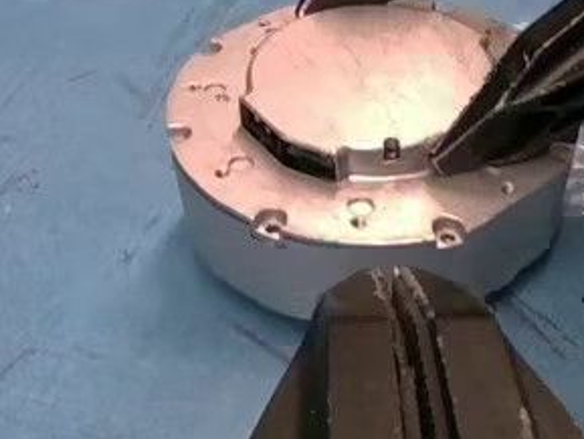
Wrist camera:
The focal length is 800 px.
I need to know if the motor housing seen at <344, 239> is closer than 34 cm to the camera. Answer yes or no.
Yes.
What's the distance to point <267, 197> from the camera position? Roughly is fine. Reply in plain English.
17 cm or so.
Camera-to-point <528, 310> range? Roughly is fine. Reply in plain English.
18 cm from the camera.
Checking: how far is point <435, 25> from my camera right now? Roughly is fine. Reply in plain English.
Estimated at 19 cm.
Depth estimate for point <374, 237>, please. Roughly is fine. Reply in plain English.
Its depth is about 16 cm.
